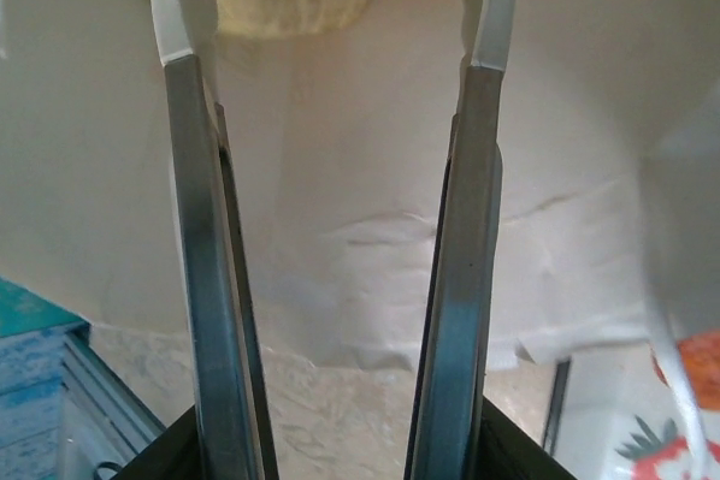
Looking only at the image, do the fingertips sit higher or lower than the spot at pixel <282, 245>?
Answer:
Lower.
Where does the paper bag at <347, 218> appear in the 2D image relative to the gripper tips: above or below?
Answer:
Above.
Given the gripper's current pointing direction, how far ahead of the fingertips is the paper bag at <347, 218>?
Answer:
About 8in.
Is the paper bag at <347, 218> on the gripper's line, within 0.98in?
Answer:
No.
